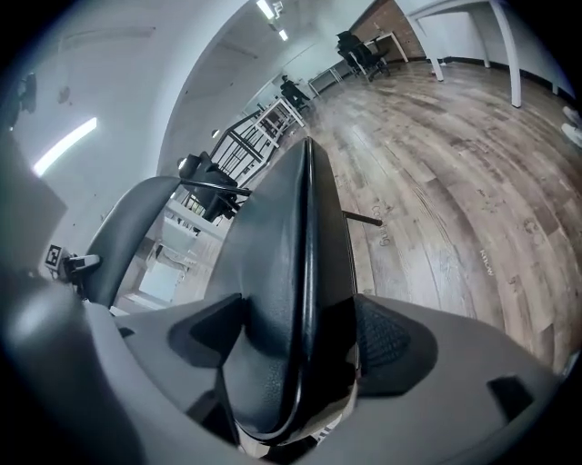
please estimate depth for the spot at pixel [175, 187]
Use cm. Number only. 60.2
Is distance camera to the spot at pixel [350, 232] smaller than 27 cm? no
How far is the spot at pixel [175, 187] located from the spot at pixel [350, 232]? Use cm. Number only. 95.1
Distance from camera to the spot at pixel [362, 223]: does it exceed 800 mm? no
